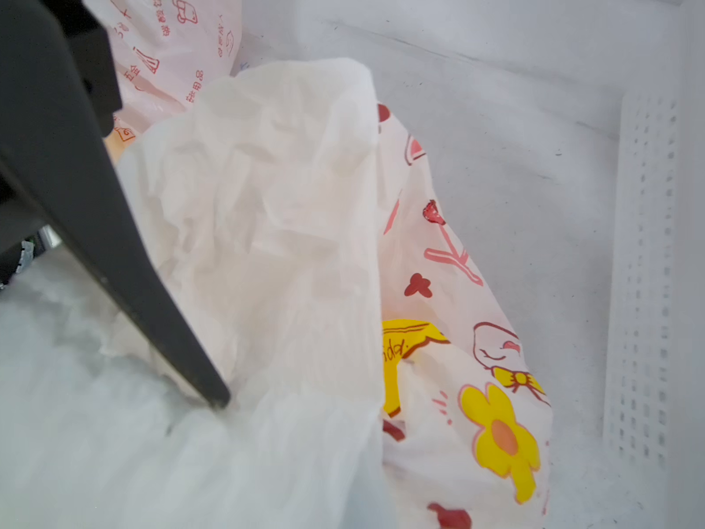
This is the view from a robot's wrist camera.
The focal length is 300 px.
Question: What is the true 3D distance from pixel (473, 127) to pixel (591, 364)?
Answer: Around 20.8 cm.

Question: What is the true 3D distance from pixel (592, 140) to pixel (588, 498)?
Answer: Around 26.7 cm.

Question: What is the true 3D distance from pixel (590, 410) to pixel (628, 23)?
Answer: Around 31.3 cm.

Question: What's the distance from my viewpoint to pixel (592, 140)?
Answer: Around 28.4 cm.

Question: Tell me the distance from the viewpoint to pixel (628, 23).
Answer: Around 29.7 cm.

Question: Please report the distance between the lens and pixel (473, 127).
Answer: Around 29.1 cm.

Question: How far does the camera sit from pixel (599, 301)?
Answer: Around 26.6 cm.

